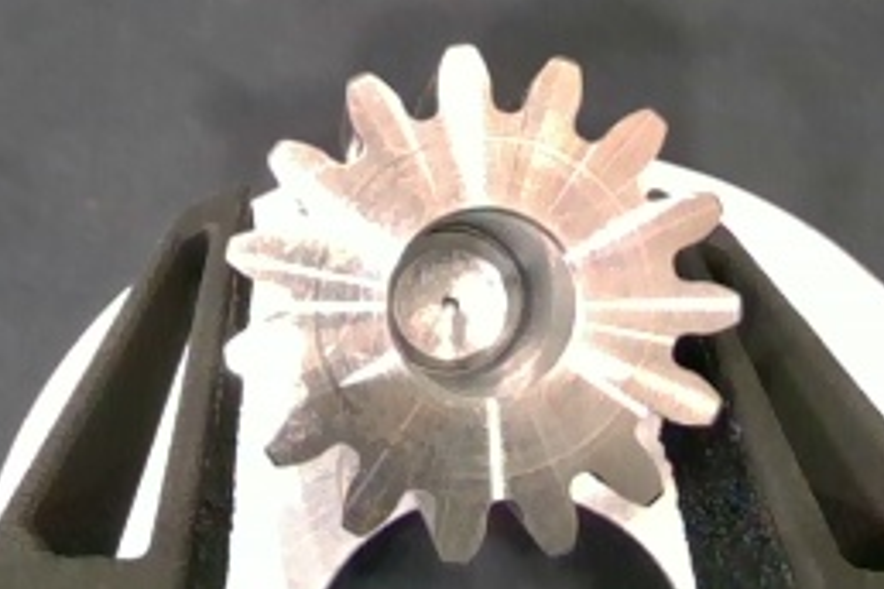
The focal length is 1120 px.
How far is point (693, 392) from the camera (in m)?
0.095
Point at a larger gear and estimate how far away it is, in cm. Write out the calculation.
Pixel: (474, 309)
Edges: (253, 296), (739, 311)
Span in the image = √((739 - 253)² + (311 - 296)²) = 486 px
True span ≈ 4.3 cm
Distance from the camera = focal length × true span / span in the image = 1120 × 4.3 / 486 = 9.9 cm
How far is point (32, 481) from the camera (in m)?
0.083
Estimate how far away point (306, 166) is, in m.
0.101
